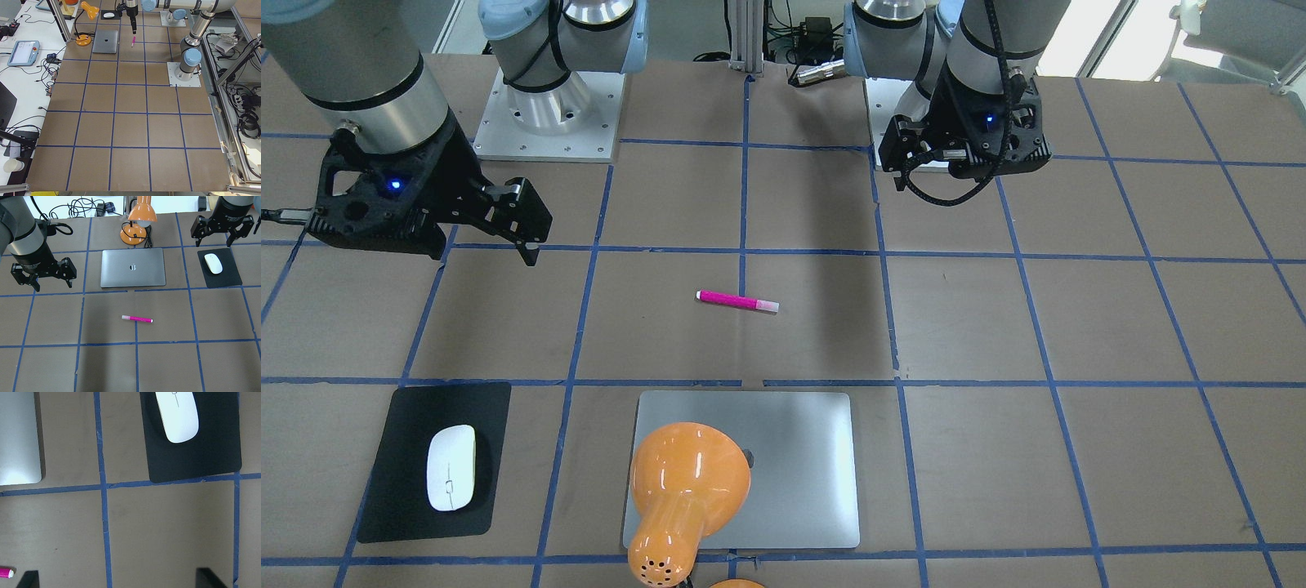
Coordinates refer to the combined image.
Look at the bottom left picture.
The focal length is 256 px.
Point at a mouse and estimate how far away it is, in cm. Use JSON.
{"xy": [176, 407], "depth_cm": 41.2}
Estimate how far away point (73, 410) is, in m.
0.437
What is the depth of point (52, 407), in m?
0.436
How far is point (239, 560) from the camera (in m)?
0.477
